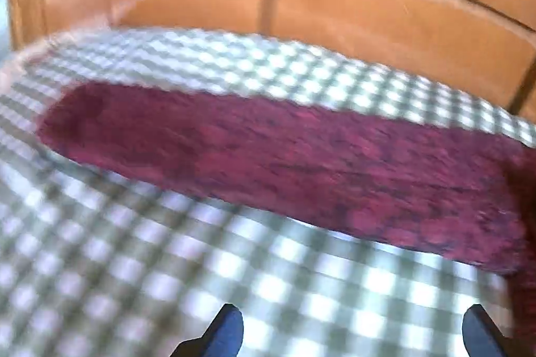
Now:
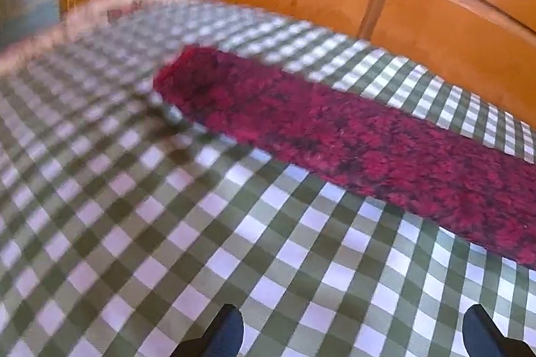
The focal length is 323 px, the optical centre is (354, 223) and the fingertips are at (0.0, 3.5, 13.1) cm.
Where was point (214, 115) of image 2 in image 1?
[83, 150]
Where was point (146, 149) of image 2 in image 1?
[29, 190]
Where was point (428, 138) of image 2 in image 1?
[294, 123]
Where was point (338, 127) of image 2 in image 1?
[198, 135]
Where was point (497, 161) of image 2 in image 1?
[382, 131]
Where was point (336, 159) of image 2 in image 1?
[192, 170]
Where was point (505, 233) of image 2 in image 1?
[366, 214]
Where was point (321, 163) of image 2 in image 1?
[180, 178]
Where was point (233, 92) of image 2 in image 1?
[100, 124]
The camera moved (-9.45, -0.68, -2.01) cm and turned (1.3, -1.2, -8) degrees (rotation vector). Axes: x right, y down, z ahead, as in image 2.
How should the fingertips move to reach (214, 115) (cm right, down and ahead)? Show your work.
Match in image 1: (83, 150)
Lens distortion: too large to triangulate
Estimated depth: about 21.0 cm
Right of the camera: about -10.2 cm
Down from the camera: about -7.9 cm
Offset = (right, down, depth) - fingertips = (-10.2, -7.9, 21.0) - (0.0, 3.5, 13.1) = (-10.2, -11.4, 7.9) cm
If I closed now, would that point be between the fingertips? no
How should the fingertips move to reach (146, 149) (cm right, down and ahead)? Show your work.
Match in image 1: (29, 190)
Lens distortion: too large to triangulate
Estimated depth: about 17.9 cm
Right of the camera: about -13.9 cm
Down from the camera: about -4.9 cm
Offset = (right, down, depth) - fingertips = (-13.9, -4.9, 17.9) - (0.0, 3.5, 13.1) = (-13.9, -8.4, 4.8) cm
If I closed now, would that point be between the fingertips? no
